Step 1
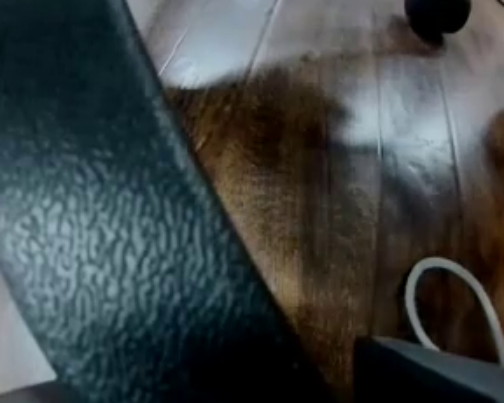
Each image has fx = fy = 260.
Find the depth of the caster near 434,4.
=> about 19.2 centimetres
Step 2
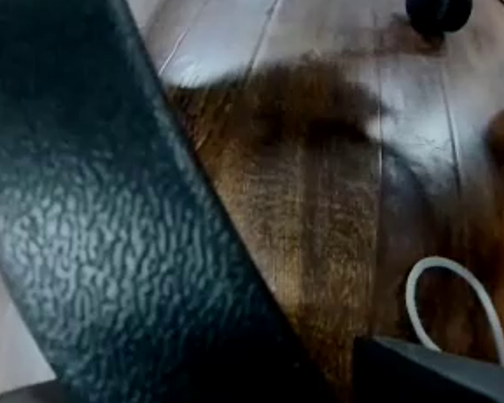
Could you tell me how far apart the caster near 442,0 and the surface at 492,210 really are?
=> about 21.4 centimetres
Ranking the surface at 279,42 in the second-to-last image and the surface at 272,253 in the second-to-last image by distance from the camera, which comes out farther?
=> the surface at 279,42 in the second-to-last image
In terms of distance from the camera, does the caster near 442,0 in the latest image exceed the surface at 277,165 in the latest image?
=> yep
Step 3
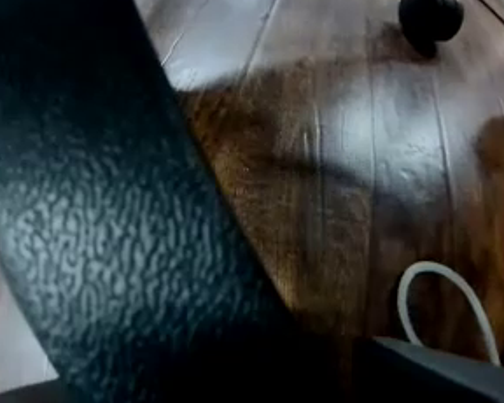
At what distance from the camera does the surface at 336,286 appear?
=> about 13.6 centimetres
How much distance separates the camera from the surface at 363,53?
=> about 21.2 centimetres
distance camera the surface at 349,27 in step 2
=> about 21.3 centimetres
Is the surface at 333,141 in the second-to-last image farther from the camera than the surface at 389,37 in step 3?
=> nope
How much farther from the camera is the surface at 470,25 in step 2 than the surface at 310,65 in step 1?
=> 4.2 centimetres
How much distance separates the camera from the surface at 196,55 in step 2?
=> about 19.5 centimetres
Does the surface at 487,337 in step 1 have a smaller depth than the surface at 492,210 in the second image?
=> yep
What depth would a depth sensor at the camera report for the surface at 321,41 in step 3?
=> about 21.4 centimetres
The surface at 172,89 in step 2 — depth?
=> about 18.3 centimetres
